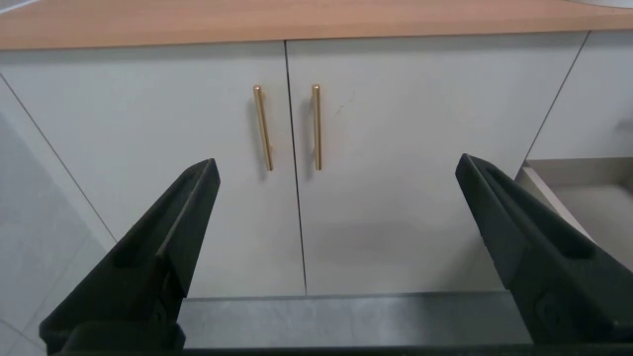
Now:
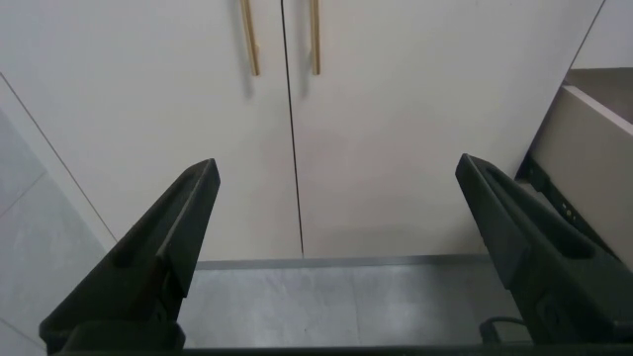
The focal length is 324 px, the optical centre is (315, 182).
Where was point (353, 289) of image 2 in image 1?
[350, 319]
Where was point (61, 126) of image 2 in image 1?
[105, 200]
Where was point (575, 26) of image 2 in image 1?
[529, 128]
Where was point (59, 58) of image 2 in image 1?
[109, 154]
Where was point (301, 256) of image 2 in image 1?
[304, 293]
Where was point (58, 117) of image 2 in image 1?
[104, 194]
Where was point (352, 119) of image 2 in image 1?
[348, 194]
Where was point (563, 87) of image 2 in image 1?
[522, 168]
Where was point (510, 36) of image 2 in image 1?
[477, 135]
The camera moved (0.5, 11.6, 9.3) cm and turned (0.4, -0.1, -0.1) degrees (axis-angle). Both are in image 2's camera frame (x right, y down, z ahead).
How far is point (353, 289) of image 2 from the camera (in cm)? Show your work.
In image 1: (350, 319)
Lens distortion: small
Corrected for the turn = (350, 319) rotated by (-0.4, 0.1, 0.1) degrees = (350, 322)
Parallax in y = 322 − 289 = 33 px
Pixels from centre = 322 − 182 = 140 px
Depth = (focal length × move down − pixels from centre × move ahead) / parallax = (324 × 11.6 − 140 × 9.3) / 33 = (3758.4 − 1302) / 33 = 2456.4 / 33 = 74.4 cm
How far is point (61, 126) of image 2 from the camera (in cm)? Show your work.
In image 1: (105, 200)
Lens distortion: small
Corrected for the turn = (105, 200) rotated by (-0.4, 0.1, 0.1) degrees = (106, 202)
Parallax in y = 202 − 126 = 76 px
Pixels from centre = 202 − 182 = 20 px
Depth = (focal length × move down − pixels from centre × move ahead) / parallax = (324 × 11.6 − 20 × 9.3) / 76 = (3758.4 − 186) / 76 = 3572.4 / 76 = 47.0 cm
